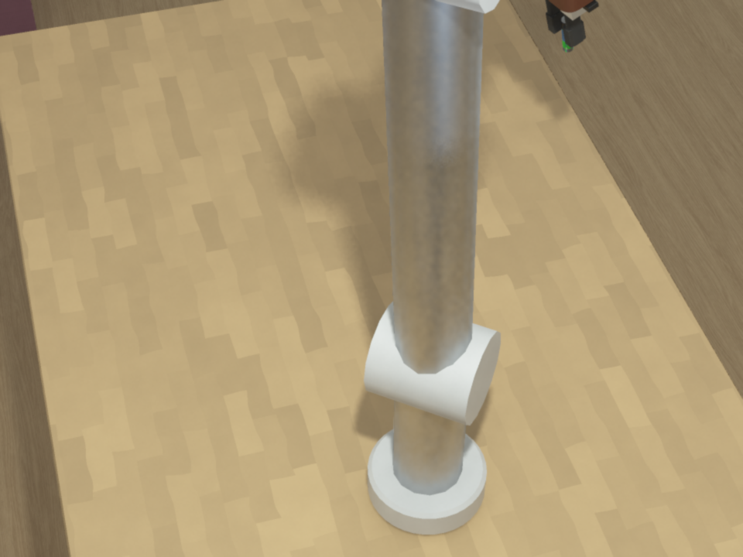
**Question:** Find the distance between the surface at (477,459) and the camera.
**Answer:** Estimated at 4.5 ft.

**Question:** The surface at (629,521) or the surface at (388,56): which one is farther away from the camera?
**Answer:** It's the surface at (629,521).

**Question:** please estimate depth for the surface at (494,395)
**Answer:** Estimated at 4.8 ft.

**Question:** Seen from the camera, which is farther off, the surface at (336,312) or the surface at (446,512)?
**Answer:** The surface at (336,312) lies farther out.

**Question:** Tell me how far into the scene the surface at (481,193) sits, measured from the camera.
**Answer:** Approximately 5.5 ft.

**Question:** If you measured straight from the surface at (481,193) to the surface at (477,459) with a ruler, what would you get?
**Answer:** Estimated: 1.4 ft.

